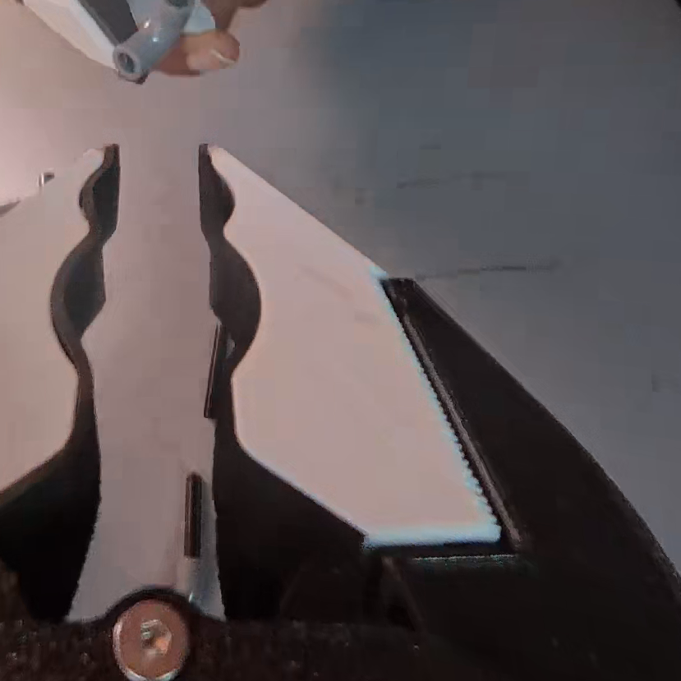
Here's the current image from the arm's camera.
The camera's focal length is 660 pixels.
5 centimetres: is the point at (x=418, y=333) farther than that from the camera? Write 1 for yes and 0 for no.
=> 1
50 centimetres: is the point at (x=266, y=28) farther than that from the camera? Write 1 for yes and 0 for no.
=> 0
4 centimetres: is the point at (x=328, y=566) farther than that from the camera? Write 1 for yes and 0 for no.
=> 1
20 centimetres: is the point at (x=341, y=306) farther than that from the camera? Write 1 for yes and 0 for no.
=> 0
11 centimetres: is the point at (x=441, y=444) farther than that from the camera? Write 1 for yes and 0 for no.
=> 0
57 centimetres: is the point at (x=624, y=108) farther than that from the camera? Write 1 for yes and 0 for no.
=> 0
